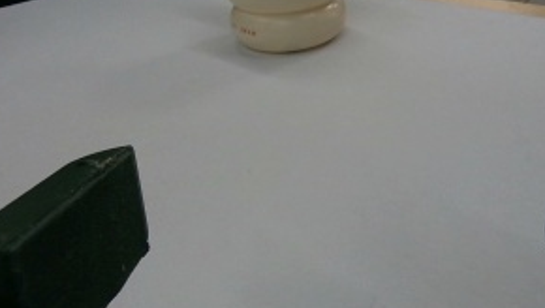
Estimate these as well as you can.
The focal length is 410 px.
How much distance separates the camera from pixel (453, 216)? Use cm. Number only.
17.4

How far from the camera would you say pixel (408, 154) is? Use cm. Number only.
21.5

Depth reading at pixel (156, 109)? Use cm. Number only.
29.5

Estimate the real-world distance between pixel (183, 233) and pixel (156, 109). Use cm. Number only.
12.9

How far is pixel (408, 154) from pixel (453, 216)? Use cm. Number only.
5.0

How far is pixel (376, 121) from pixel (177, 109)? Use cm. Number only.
13.6

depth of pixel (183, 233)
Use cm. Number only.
19.2

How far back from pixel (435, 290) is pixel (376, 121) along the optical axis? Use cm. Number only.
9.9

